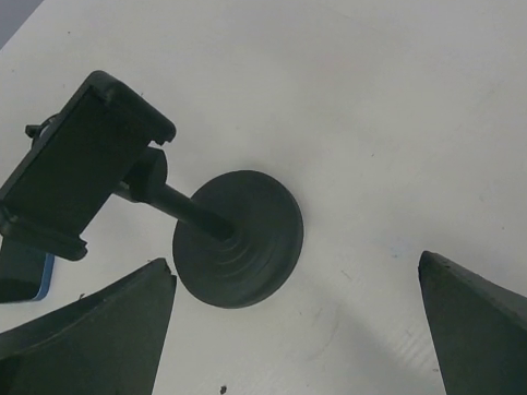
(1) my fingertips and the phone: how far apart in centimeters? No need to be exact.
Solution: 38 cm.
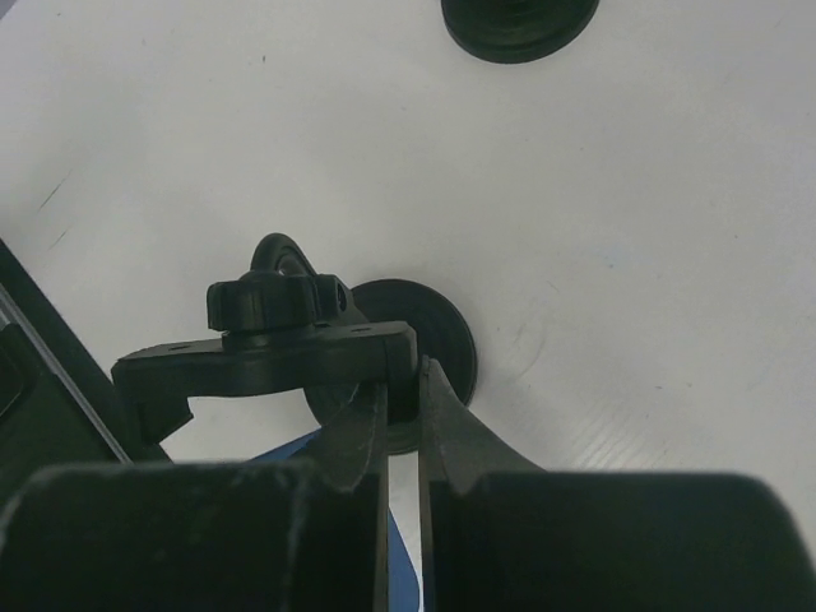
(2) my fingertips and the round black disc at 497,31: how far apart in centimeters? No need to be exact.
Solution: 29 cm.
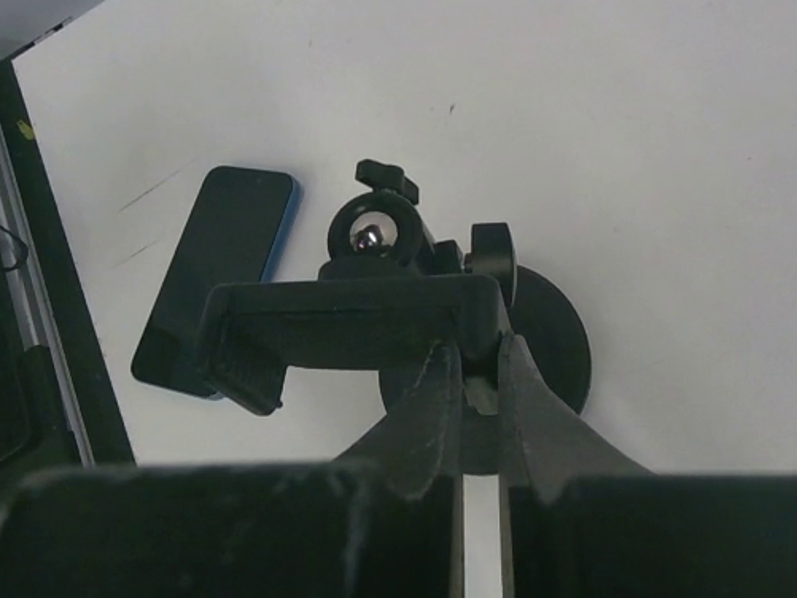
(3) my fingertips and the phone: how far apart in centimeters? No need to be exact.
Solution: 30 cm.
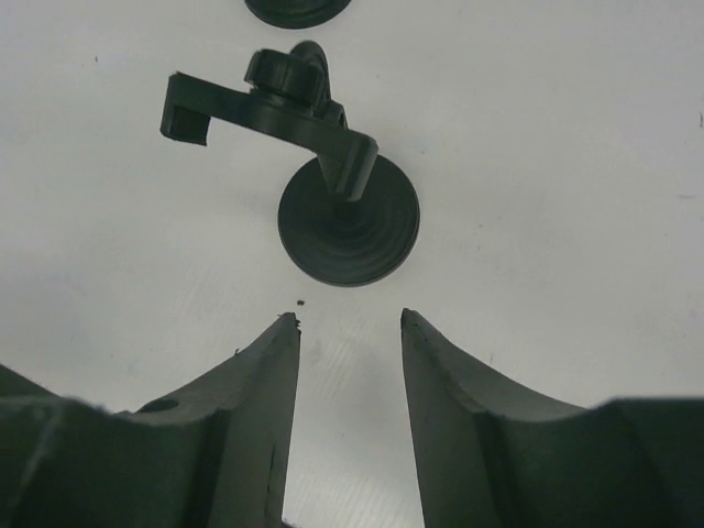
(4) my fingertips and the round black disc at 348,244: how far apart in centimeters? No need to be exact.
Solution: 18 cm.
